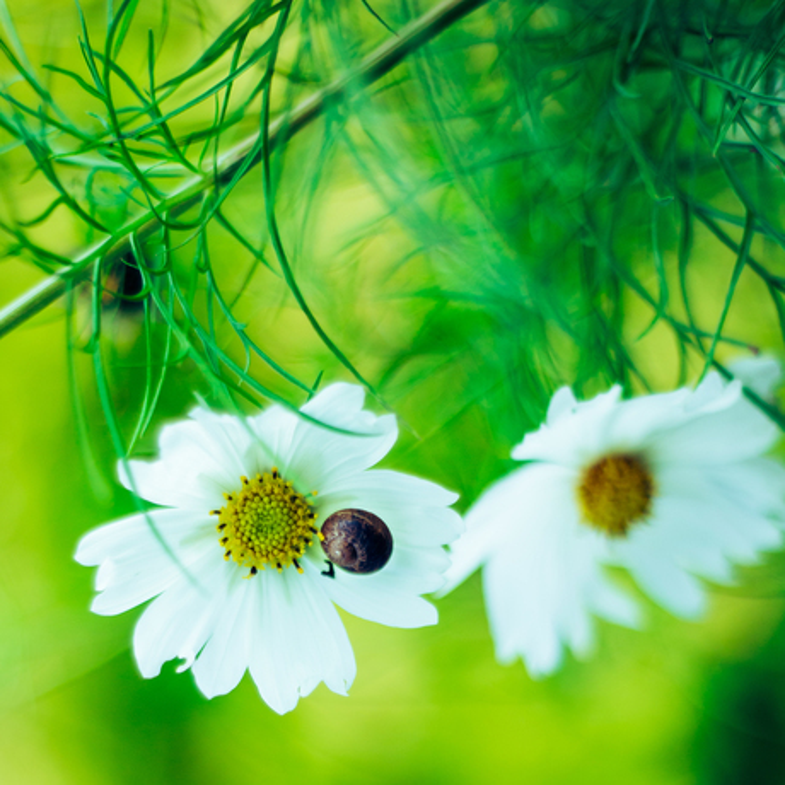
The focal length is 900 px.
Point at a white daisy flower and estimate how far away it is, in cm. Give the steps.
Position in the image: (270, 545)
Endpoints: (93, 603), (454, 494)
Size in pixels = sqrt((454 - 93)^2 + (603 - 494)^2) = 377 px
Physical size ≈ 6.2 cm
Depth = focal length * physical size / size in pixels = 900 * 6.2 / 377 = 14.8 cm
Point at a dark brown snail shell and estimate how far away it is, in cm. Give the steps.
Position in the image: (357, 541)
Endpoints: (323, 526), (389, 555)
Size in pixels = sqrt((389 - 323)^2 + (555 - 526)^2) = 72 px
Physical size ≈ 1.2 cm
Depth = focal length * physical size / size in pixels = 900 * 1.2 / 72 = 15.0 cm
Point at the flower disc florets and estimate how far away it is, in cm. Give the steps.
Position in the image: (267, 523)
Endpoints: (219, 523), (314, 526)
Size in pixels = sqrt((314 - 219)^2 + (526 - 523)^2) = 95 px
Physical size ≈ 1.7 cm
Depth = focal length * physical size / size in pixels = 900 * 1.7 / 95 = 16.1 cm
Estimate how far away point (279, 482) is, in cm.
15.8
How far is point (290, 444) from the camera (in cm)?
14.7
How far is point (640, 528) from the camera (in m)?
0.203
